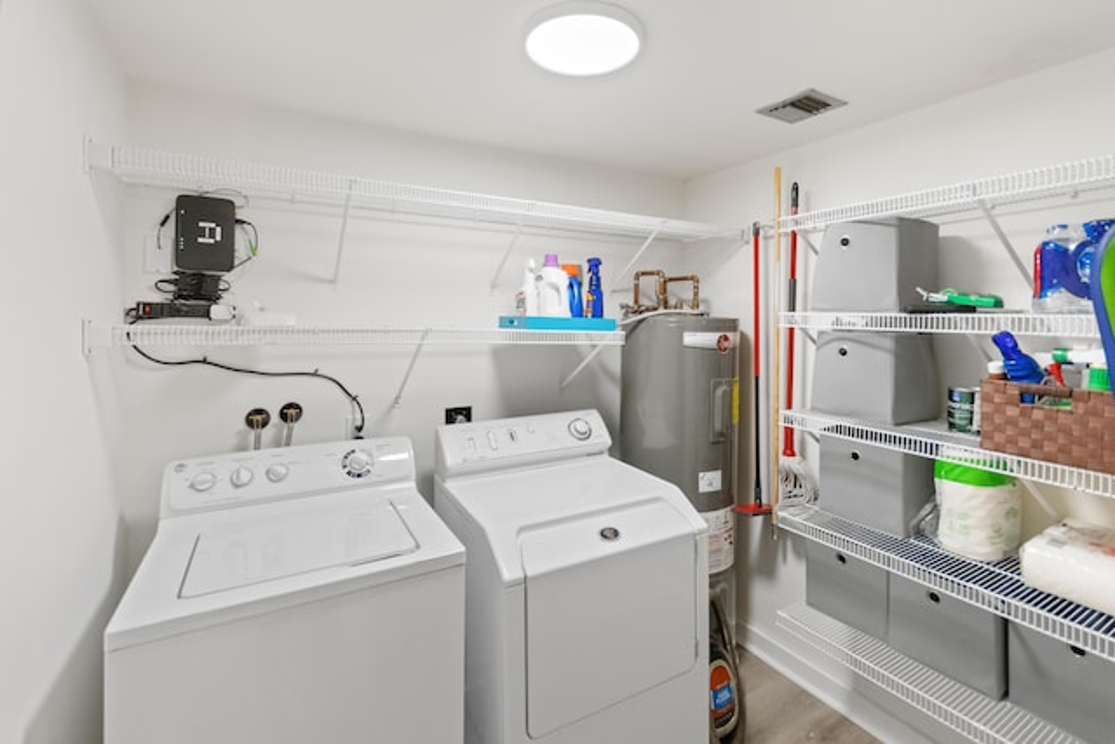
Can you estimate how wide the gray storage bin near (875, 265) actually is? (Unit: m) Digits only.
0.323
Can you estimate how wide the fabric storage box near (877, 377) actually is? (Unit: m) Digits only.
0.226
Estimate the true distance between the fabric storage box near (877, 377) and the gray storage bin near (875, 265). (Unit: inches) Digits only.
11.1
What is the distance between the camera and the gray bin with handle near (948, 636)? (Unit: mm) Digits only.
1520
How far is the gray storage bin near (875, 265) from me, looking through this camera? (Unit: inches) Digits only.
64.3
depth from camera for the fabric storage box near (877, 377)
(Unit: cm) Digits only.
165.6
